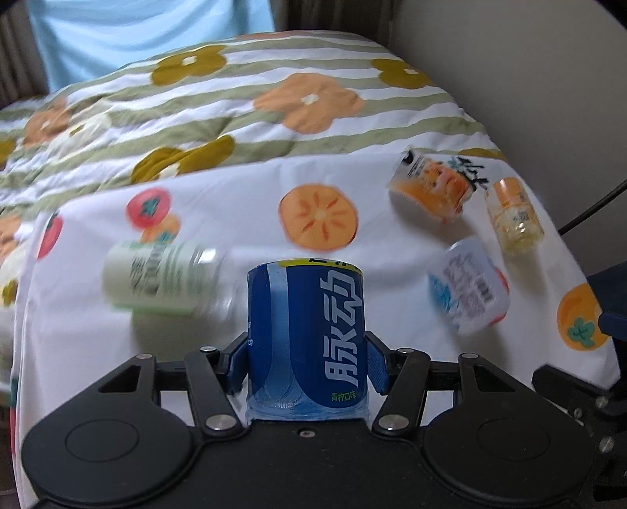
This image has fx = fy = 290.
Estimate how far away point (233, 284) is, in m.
0.27
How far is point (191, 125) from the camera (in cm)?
62.0
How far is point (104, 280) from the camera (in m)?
0.20
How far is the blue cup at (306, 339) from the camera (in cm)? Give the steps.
Real size ≈ 5.3 cm
Edge pixels: (247, 339), (365, 339)
Size in the image = 365 − 247 = 118 px
Distance = focal length × real size ÷ size in the image = 290 × 5.3 ÷ 118 = 13.0 cm
